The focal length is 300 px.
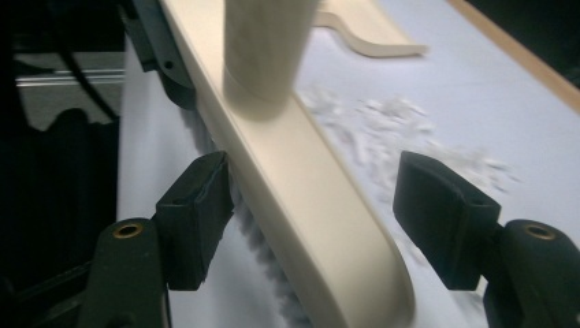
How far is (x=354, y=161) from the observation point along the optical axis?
251 mm

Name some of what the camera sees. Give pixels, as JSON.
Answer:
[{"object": "brush", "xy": [307, 205]}]

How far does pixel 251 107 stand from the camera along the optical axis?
0.373 ft

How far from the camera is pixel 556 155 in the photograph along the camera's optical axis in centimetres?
30.0

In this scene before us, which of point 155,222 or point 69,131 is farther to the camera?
point 69,131

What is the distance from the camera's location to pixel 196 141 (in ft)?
0.789

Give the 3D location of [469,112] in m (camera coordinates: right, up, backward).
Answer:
(0.196, 0.055, -0.321)

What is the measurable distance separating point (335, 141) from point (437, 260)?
0.611ft

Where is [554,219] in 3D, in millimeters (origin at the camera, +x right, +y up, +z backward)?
(223, -47, -249)

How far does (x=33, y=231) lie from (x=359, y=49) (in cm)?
35.2

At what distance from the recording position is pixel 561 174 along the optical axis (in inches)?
11.16

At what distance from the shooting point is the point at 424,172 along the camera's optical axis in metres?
0.086

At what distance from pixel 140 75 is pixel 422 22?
0.394 m

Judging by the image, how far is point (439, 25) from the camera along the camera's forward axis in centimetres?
44.3

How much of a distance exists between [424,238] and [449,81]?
0.328 metres

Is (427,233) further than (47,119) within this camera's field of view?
No

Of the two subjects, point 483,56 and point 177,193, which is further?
point 483,56

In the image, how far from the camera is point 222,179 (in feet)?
0.299
